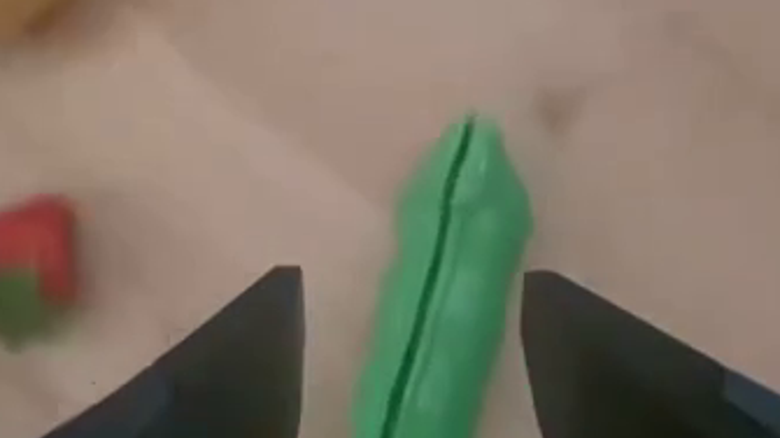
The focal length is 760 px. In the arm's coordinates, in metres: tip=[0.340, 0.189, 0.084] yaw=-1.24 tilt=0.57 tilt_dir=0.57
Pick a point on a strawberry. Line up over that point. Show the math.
Strawberry: at (1, 285)
Spot straight below the gripper: (443, 299)
Error right in the picture ≈ -0.117 m
Error up in the picture ≈ 0.003 m
Picture right, in the arm's axes = (cos(yaw), sin(yaw)) = (cos(-1.24), sin(-1.24)) = (0.325, -0.946)
Picture up, in the arm's axes = (-sin(yaw), cos(yaw)) = (0.946, 0.325)
Move = error right × picture right + error up × picture up = -0.117 × (0.325, -0.946) + 0.003 × (0.946, 0.325) = (-0.035, 0.112) m
Goal = tip + move = (0.340, 0.189) + (-0.035, 0.112) = (0.305, 0.301) m
Length of the move = √((-0.035)² + 0.112²) = 0.117 m
Lined up to begin with (within 0.02 m)? 0.117 ≥ 0.02, so no
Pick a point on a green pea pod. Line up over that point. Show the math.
Green pea pod: at (462, 208)
Spot straight below the gripper: (443, 299)
Error right in the picture ≈ 0.004 m
Error up in the picture ≈ 0.022 m
Picture right, in the arm's axes = (cos(yaw), sin(yaw)) = (cos(-1.24), sin(-1.24)) = (0.325, -0.946)
Picture up, in the arm's axes = (-sin(yaw), cos(yaw)) = (0.946, 0.325)
Move = error right × picture right + error up × picture up = 0.004 × (0.325, -0.946) + 0.022 × (0.946, 0.325) = (0.022, 0.003) m
Goal = tip + move = (0.340, 0.189) + (0.022, 0.003) = (0.362, 0.192) m
Length of the move = √(0.022² + 0.003²) = 0.022 m
Lined up to begin with (within 0.02 m)? 0.022 ≥ 0.02, so no
